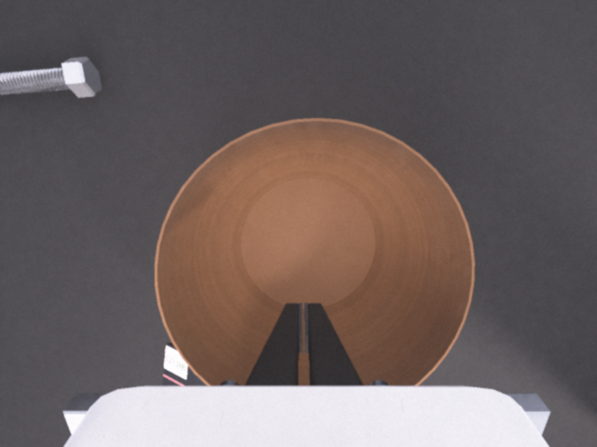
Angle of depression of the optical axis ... 80°
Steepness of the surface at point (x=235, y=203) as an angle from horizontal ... 55°
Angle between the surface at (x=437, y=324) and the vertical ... 5°
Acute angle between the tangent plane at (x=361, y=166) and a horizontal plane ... 61°
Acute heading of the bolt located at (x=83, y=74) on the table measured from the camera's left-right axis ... 5°
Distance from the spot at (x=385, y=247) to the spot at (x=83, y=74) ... 20.2 centimetres
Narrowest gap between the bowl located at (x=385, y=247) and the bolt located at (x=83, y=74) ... 9.5 centimetres
